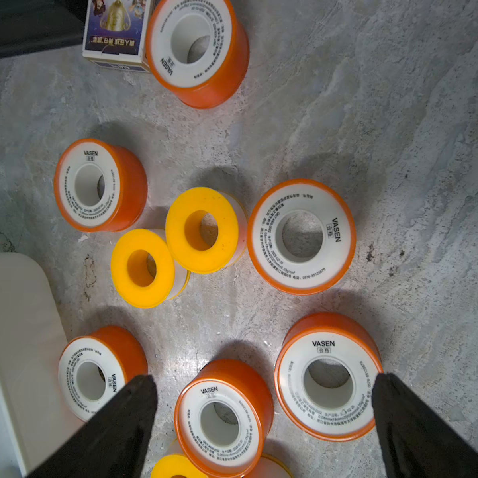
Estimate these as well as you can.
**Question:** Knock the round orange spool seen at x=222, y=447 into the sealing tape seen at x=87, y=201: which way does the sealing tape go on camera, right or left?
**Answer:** left

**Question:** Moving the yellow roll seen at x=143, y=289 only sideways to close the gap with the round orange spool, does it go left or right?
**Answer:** right

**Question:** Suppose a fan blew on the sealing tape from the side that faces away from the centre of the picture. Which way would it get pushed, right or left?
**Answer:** right

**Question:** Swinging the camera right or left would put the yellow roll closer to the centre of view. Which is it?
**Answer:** left

